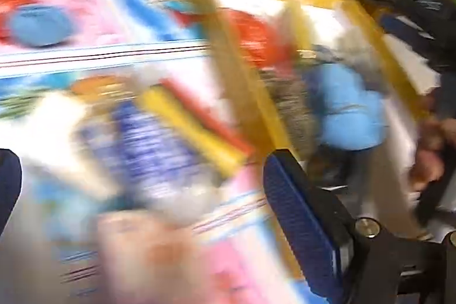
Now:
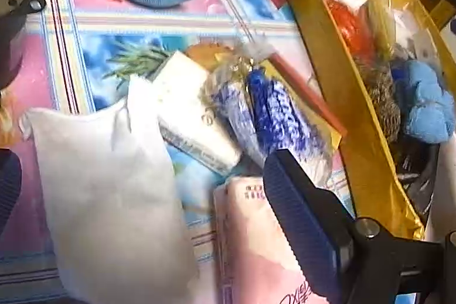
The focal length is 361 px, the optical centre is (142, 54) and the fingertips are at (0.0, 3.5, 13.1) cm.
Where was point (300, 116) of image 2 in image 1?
[177, 144]
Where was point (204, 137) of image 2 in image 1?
[82, 172]
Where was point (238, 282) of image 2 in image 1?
out of view
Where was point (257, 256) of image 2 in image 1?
[136, 289]
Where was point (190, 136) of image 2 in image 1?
[67, 172]
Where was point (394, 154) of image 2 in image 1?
[312, 167]
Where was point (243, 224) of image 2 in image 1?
[118, 258]
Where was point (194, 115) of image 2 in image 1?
[66, 152]
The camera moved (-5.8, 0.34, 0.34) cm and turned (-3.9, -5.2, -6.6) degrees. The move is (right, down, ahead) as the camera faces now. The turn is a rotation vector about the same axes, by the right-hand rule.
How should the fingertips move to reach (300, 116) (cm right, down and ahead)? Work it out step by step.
In image 1: (177, 144)
Lens distortion: too large to triangulate
Depth by eye ≈ 17.1 cm
Right of the camera ≈ 8.1 cm
Down from the camera ≈ 3.2 cm
From the fingertips = (right, down, depth) - fingertips = (8.1, 3.2, 17.1) - (0.0, 3.5, 13.1) = (8.1, -0.3, 4.0) cm
Would the fingertips close on that exact spot? no
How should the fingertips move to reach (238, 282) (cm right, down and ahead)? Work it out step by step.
In image 1: out of view, so can't triangulate
Depth by eye ≈ 13.6 cm
Right of the camera ≈ 4.3 cm
Down from the camera ≈ 10.4 cm
From the fingertips = (right, down, depth) - fingertips = (4.3, 10.4, 13.6) - (0.0, 3.5, 13.1) = (4.3, 6.9, 0.5) cm
Would the fingertips close on that exact spot? no
